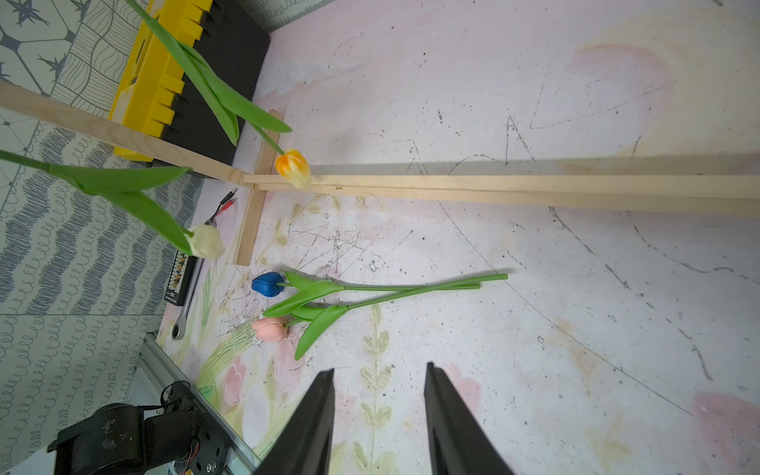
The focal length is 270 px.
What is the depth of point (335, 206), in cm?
38.2
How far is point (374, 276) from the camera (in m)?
0.32
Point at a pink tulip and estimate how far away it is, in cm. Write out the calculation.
Pixel: (270, 330)
Opposite edges: (256, 330), (288, 329)
Size in the image = sqrt((288 - 256)**2 + (330 - 329)**2) = 32 px
Real size ~ 4.1 cm
Distance = focal length * real size / size in the image = 270 * 4.1 / 32 = 34.6 cm
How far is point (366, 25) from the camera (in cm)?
43.3
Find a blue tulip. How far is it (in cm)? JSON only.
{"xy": [265, 282], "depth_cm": 37.8}
